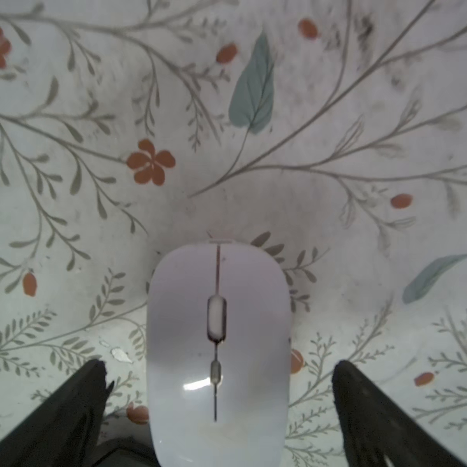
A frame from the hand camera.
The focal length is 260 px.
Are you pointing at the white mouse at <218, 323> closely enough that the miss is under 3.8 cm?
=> yes
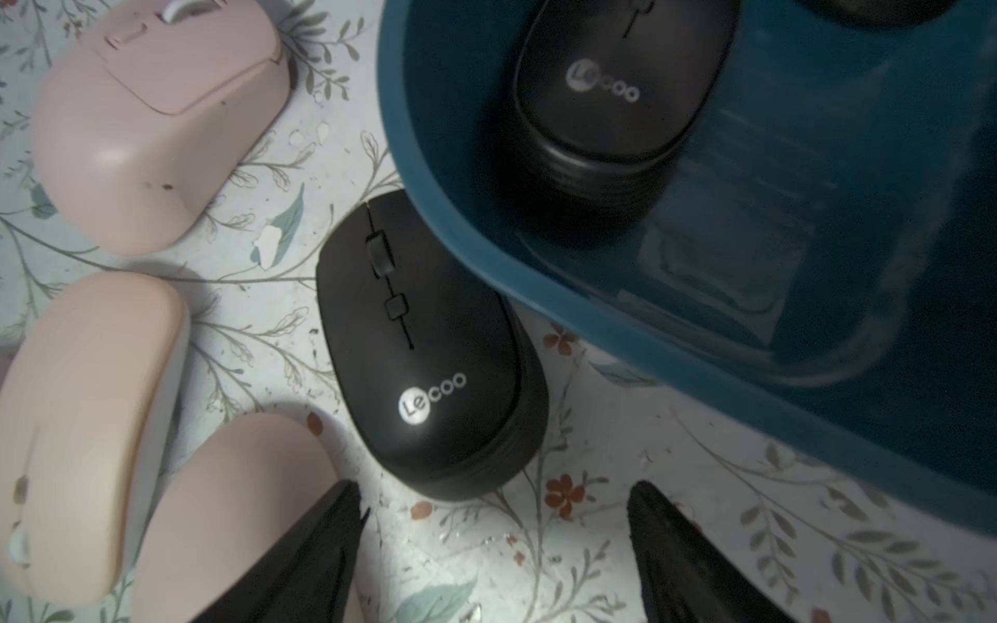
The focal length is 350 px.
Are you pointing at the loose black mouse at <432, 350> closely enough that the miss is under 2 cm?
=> no
